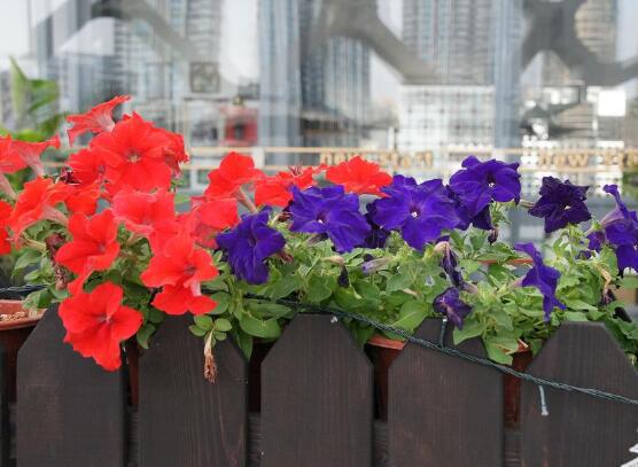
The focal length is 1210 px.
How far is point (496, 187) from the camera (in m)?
1.118
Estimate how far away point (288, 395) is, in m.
1.094
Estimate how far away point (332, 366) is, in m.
1.083
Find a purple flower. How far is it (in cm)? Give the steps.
Position in the image: (415, 210)
Edges: (375, 203), (458, 217)
Apparent size = √((458 - 375)² + (217 - 203)²) = 84 px
Physical size ≈ 7.4 cm
Depth = focal length × physical size / apparent size = 1210 × 7.4 / 84 = 106.6 cm
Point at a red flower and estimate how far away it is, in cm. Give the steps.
Position in the image: (99, 324)
Edges: (86, 293), (116, 368)
Apparent size = √((116 - 86)² + (368 - 293)²) = 81 px
Physical size ≈ 6.9 cm
Depth = focal length × physical size / apparent size = 1210 × 6.9 / 81 = 103.1 cm
